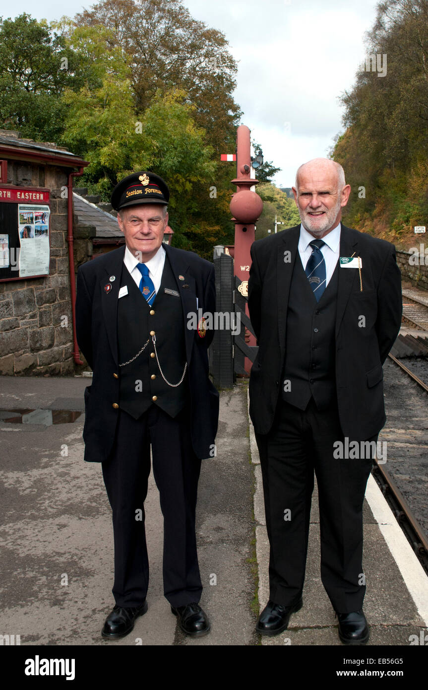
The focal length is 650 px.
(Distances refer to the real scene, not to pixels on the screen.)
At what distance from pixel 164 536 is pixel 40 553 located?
105cm

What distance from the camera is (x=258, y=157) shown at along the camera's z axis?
1018 centimetres

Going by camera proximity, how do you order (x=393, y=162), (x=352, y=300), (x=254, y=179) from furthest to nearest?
(x=393, y=162), (x=254, y=179), (x=352, y=300)

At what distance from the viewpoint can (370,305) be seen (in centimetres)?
303

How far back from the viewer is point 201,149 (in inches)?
1183

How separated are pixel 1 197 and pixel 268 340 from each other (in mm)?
7050

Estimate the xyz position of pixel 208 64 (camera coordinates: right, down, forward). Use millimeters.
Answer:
(-337, -17285, 40406)

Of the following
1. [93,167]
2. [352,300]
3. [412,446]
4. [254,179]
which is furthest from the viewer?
[93,167]

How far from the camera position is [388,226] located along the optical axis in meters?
45.7

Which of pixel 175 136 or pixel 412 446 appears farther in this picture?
pixel 175 136

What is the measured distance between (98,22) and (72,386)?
37.3m

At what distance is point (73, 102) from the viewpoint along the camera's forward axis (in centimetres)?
2916

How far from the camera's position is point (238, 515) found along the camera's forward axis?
4.45 m

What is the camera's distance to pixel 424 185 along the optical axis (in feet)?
133

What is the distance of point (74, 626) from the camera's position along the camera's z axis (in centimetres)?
315

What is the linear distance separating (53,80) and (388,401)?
105 ft

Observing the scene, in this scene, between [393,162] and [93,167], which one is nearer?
[93,167]

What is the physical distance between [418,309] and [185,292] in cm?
2098

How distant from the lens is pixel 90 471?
17.1 feet

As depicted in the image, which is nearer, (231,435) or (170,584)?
(170,584)

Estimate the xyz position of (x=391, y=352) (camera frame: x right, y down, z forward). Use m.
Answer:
(3.88, 0.16, 14.32)

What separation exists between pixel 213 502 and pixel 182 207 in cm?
2956

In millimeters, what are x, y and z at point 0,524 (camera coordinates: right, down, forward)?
(-1375, 1156, 4219)
